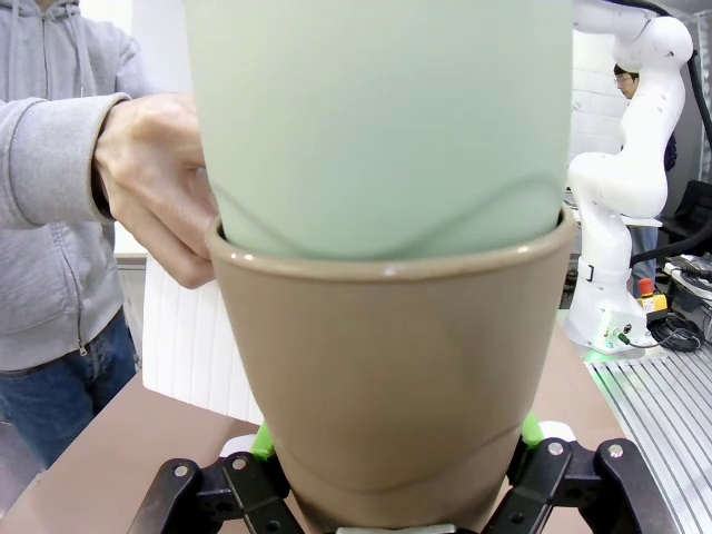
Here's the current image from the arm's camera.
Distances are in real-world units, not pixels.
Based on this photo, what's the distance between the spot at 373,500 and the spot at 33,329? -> 0.615 m
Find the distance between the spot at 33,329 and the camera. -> 0.458 m
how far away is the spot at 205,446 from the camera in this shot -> 0.366 m
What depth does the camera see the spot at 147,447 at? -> 0.357 m
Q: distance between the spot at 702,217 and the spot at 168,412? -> 3.428 m
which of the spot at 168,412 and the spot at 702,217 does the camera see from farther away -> The spot at 702,217
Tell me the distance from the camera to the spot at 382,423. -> 0.071 m
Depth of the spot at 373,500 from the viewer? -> 0.082 m
